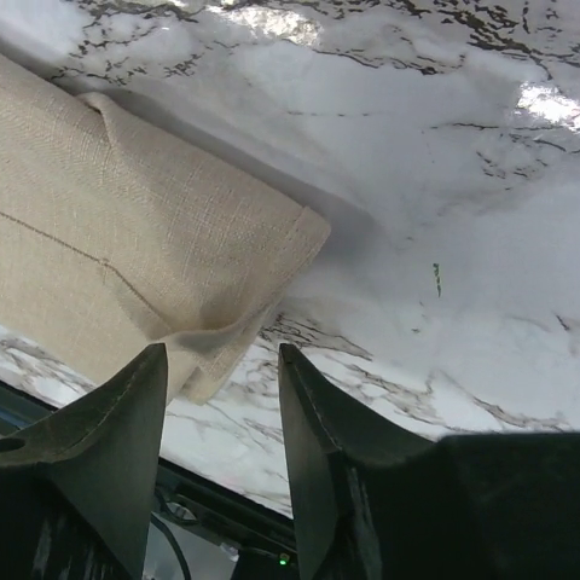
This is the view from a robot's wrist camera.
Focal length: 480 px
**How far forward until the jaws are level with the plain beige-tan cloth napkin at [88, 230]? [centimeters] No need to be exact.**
Approximately 5 cm.

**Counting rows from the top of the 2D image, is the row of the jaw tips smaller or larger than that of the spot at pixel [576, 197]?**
Larger.

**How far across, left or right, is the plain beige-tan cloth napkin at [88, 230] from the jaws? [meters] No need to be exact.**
0.05 m to the left.

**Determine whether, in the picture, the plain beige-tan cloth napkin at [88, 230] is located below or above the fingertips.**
Above.

